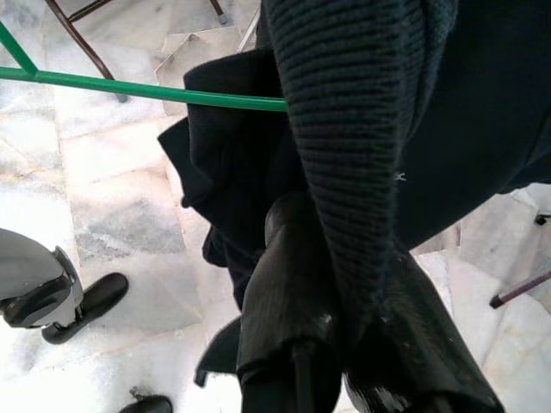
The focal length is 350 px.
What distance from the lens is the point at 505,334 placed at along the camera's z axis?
3.057ft

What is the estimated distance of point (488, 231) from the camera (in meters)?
1.03

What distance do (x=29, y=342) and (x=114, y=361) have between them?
0.17 m

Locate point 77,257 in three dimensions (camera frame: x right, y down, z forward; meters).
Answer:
(-0.456, 0.125, 0.793)

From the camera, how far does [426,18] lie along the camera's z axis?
59mm

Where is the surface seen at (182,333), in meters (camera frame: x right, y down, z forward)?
(-0.208, 0.292, 0.775)

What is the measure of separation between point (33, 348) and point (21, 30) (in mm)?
856

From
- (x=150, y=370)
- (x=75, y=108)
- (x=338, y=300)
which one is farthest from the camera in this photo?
(x=75, y=108)

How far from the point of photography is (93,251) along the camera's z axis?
803 millimetres

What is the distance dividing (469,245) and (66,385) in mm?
1059

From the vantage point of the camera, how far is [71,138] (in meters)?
0.89

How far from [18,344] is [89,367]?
0.499ft

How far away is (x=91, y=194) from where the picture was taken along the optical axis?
0.85m

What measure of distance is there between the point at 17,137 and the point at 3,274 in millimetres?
679

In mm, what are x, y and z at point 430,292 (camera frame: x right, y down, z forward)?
(28, 16, 63)

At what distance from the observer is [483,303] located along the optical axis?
95.0cm

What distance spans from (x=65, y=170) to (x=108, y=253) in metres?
0.24

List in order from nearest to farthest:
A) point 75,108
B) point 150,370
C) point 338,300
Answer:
point 338,300, point 150,370, point 75,108

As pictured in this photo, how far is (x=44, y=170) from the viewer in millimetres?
852

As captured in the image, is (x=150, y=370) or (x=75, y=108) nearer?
(x=150, y=370)

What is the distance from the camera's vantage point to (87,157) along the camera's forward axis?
880 millimetres

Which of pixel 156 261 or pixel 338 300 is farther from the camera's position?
pixel 156 261

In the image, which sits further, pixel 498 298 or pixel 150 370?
pixel 498 298
